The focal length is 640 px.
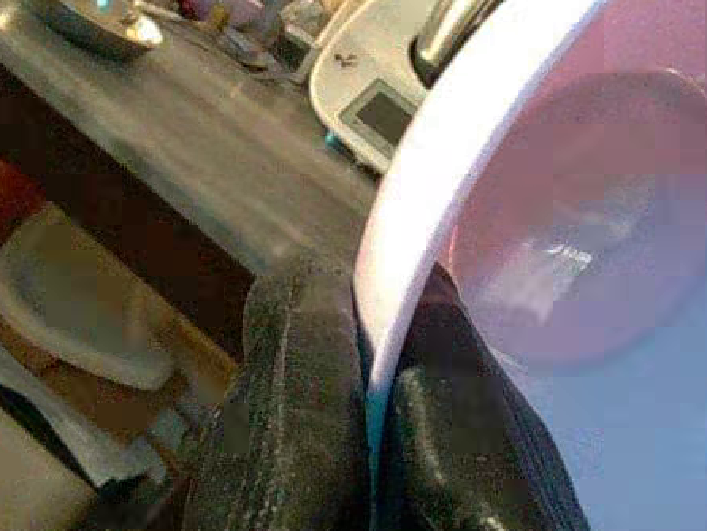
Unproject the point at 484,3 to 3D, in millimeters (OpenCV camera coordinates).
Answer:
(150, -302, 741)

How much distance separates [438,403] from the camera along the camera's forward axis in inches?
2.52

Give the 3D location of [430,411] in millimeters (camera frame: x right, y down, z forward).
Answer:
(7, 14, 63)

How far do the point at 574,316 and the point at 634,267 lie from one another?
16 millimetres

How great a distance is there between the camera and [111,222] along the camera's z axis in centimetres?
45.3

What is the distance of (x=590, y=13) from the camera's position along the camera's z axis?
5.9 cm

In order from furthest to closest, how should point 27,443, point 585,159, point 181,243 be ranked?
1. point 27,443
2. point 181,243
3. point 585,159

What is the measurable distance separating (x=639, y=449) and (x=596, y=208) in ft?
0.186

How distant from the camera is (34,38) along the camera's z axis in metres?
0.446

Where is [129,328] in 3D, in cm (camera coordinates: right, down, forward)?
(-32.3, 9.1, 90.1)

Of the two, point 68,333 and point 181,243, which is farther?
point 68,333

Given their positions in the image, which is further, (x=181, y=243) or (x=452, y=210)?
(x=181, y=243)

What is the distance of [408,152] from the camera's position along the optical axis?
0.078 meters

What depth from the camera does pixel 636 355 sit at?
15.0cm

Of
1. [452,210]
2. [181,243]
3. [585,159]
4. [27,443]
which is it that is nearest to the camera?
[452,210]

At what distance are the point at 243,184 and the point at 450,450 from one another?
1.432ft

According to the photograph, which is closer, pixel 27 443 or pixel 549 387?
pixel 549 387

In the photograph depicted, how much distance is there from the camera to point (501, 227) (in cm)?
12.7

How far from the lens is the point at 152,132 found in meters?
0.451

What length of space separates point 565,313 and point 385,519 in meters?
0.089

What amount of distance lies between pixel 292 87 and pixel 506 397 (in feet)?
2.889

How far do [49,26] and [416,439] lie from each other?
530 millimetres

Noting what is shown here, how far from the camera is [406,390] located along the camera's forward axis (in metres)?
0.065
